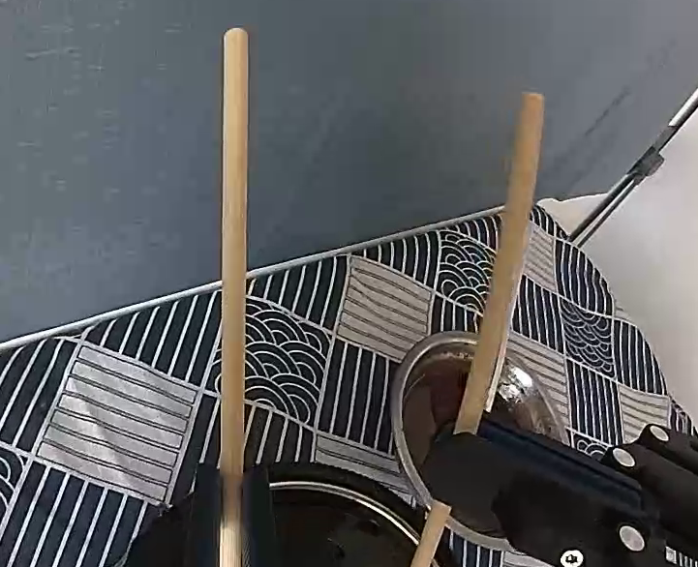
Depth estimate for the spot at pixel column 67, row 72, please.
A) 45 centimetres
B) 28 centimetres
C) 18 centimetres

C

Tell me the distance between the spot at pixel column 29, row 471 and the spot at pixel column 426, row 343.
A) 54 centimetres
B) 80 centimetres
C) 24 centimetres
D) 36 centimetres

C

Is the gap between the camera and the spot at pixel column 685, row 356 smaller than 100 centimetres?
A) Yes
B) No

A

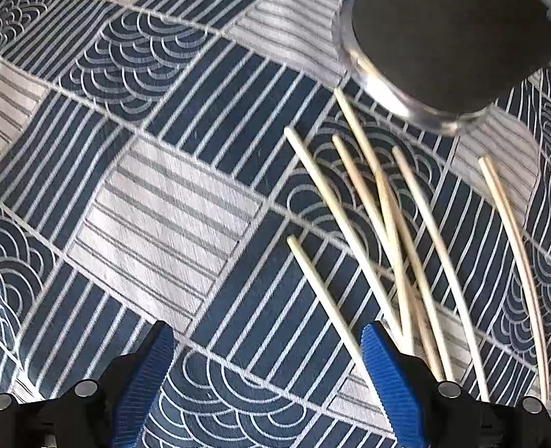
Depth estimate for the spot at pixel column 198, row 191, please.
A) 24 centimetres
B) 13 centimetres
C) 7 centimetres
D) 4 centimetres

B

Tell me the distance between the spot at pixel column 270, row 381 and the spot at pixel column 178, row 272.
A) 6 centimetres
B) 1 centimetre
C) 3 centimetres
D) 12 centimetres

A

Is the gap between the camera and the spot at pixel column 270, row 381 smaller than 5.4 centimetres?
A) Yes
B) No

B

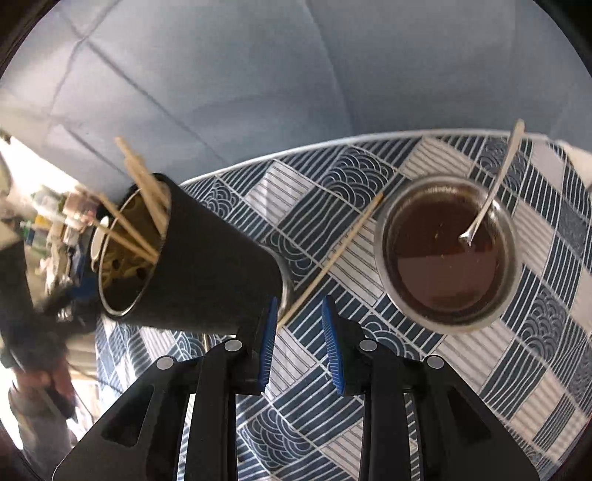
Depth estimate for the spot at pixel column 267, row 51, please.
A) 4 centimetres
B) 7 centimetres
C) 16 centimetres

C

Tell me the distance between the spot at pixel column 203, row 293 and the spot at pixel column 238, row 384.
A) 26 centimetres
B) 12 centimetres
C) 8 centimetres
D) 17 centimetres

C

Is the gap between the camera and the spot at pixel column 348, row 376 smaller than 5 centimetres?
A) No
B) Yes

A

